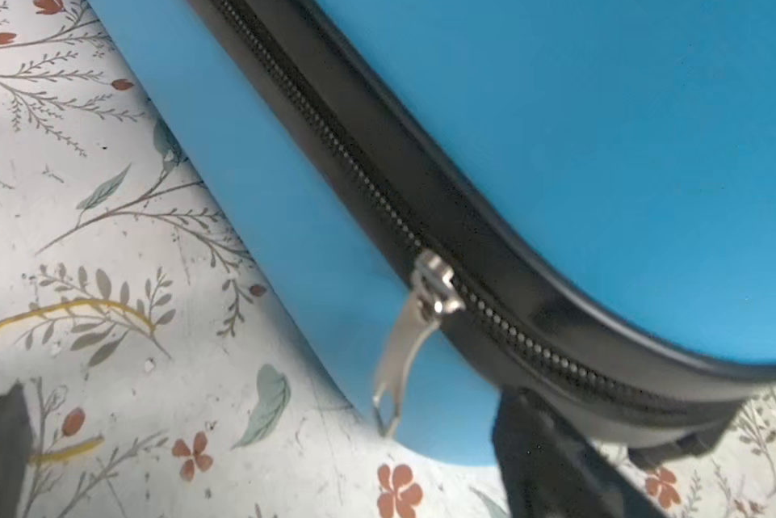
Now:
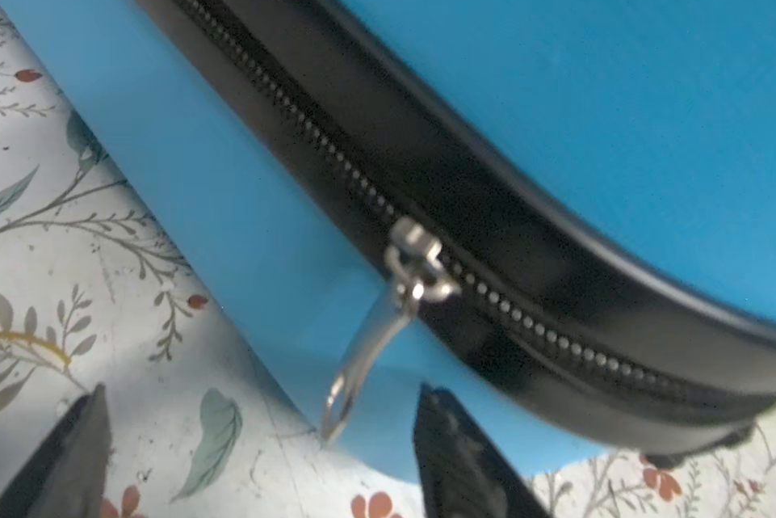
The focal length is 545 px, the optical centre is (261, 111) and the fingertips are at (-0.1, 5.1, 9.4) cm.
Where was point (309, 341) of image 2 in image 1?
[350, 335]
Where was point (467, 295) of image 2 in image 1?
[470, 310]
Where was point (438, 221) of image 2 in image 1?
[452, 254]
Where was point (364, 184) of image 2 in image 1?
[399, 222]
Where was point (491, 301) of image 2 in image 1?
[487, 315]
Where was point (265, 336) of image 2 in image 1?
[314, 326]
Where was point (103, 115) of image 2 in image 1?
[187, 127]
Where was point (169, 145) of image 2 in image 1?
[245, 162]
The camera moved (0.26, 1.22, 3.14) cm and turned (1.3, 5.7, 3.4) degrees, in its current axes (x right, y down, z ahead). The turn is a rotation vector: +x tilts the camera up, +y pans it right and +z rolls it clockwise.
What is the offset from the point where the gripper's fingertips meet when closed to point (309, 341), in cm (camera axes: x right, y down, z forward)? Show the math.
In image 1: (350, 335)
Lens distortion: small
With the camera's turn undone = (350, 335) rotated by (-1.3, -5.7, -3.4) degrees = (309, 343)
Disparity in y = 343 - 341 = 2 px, too small to triangulate
Estimated depth ~ 12.5 cm
Right of the camera ~ 1.1 cm
Down from the camera ~ 4.9 cm
From the fingertips = (right, down, depth) - fingertips = (1.1, 4.9, 12.5) - (-0.1, 5.1, 9.4) = (1.2, -0.2, 3.1) cm
Between the fingers? no
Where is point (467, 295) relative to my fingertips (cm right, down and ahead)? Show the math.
In image 1: (470, 310)
Lens distortion: small
With the camera's turn undone = (470, 310) rotated by (-1.3, -5.7, -3.4) degrees = (423, 306)
Disparity in x = 423 - 467 = -44 px
Pixels from centre = 423 - 261 = 162 px
Depth = (focal length * move right - pixels from centre * move ahead) / disparity = (545 * 0.26 - 162 * 3.14) / (-44) = (141.7 - 508.68) / (-44) = -366.98 / (-44) = 8.3 cm
Right of the camera ~ 3.1 cm
Down from the camera ~ 2.6 cm
From the fingertips = (right, down, depth) - fingertips = (3.1, 2.6, 8.3) - (-0.1, 5.1, 9.4) = (3.2, -2.5, -1.1) cm
Between the fingers? no
